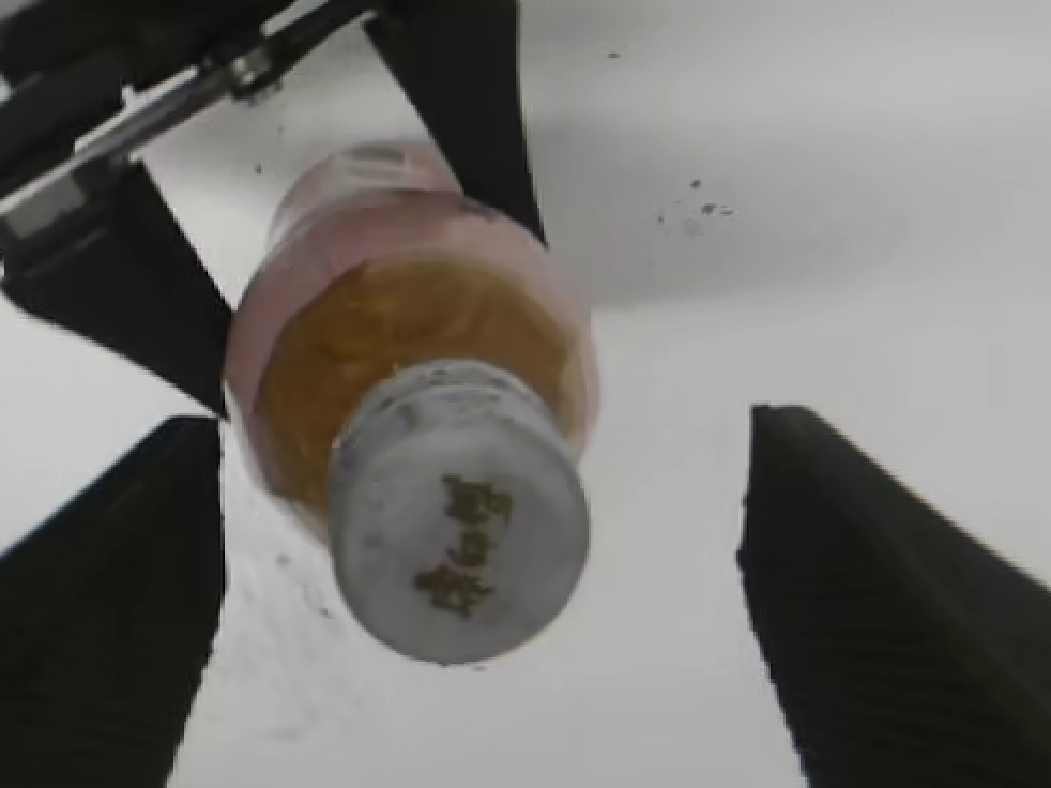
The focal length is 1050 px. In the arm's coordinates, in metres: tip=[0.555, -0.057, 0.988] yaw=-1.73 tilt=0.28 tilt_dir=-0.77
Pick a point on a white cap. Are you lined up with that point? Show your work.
White cap: at (459, 527)
Spot straight below the gripper: (494, 490)
Offset right in the image ≈ -0.004 m
Offset up in the image ≈ -0.004 m
Image right, in the arm's axes = (cos(yaw), sin(yaw)) = (cos(-1.73), sin(-1.73)) = (-0.159, -0.987)
Image up, in the arm's axes = (-sin(yaw), cos(yaw)) = (0.987, -0.159)
Move = offset right × image right + offset up × image up = -0.004 × (-0.159, -0.987) + (-0.004) × (0.987, -0.159) = (-0.003, 0.005) m
Target = tip + move = (0.555, -0.057) + (-0.003, 0.005) = (0.552, -0.052) m
Length of the move = √((-0.003)² + 0.005²) = 0.006 m
Lined up (within 0.02 m)? 0.006 < 0.02, so yes
